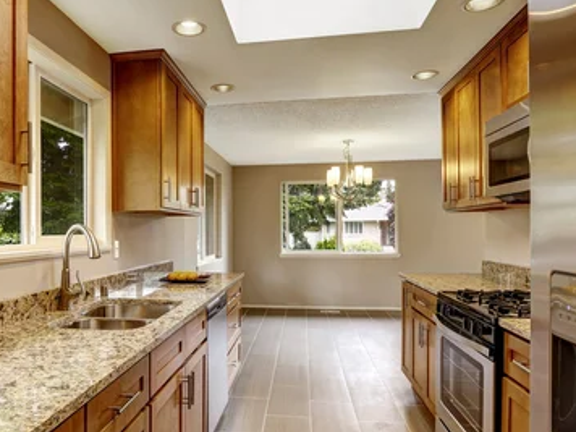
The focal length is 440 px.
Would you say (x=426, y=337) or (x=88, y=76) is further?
(x=426, y=337)

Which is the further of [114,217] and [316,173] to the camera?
[316,173]

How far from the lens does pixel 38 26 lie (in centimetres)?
193

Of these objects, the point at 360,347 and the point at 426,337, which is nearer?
the point at 426,337

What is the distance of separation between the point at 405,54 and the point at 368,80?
0.45 meters

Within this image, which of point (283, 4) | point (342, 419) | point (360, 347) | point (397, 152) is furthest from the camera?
point (397, 152)

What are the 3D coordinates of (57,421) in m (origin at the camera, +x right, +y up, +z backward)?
(-0.50, -0.45, -0.88)

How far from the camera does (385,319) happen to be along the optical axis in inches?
272

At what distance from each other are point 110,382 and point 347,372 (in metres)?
3.44

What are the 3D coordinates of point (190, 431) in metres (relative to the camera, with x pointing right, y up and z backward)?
(-0.49, -1.07, -2.11)

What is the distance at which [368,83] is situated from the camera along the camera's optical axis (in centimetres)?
343

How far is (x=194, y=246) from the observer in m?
5.16

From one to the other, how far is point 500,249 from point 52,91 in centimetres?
330

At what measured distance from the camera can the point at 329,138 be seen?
19.1 feet

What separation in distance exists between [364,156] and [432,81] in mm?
3666

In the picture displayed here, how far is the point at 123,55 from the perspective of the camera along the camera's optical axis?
2698mm

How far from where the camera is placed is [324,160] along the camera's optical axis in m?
7.44

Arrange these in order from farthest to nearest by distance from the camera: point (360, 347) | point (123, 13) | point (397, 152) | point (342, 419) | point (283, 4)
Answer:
point (397, 152), point (360, 347), point (342, 419), point (283, 4), point (123, 13)

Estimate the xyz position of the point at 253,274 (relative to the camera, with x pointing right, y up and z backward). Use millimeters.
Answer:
(-630, -1008, -7594)

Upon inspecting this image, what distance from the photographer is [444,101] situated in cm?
374

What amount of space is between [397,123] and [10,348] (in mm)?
4628

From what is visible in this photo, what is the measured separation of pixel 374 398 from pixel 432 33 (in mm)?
2665

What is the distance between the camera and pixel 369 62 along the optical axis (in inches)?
119
